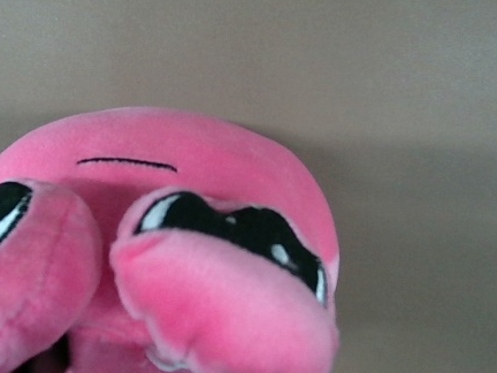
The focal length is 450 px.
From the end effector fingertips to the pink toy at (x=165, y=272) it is 0.065 m.
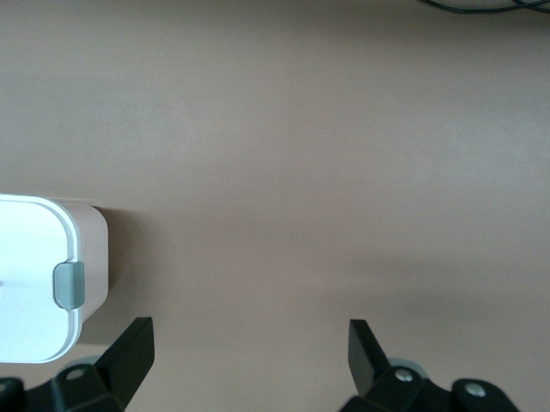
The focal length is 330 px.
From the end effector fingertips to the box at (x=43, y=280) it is 0.422 m.
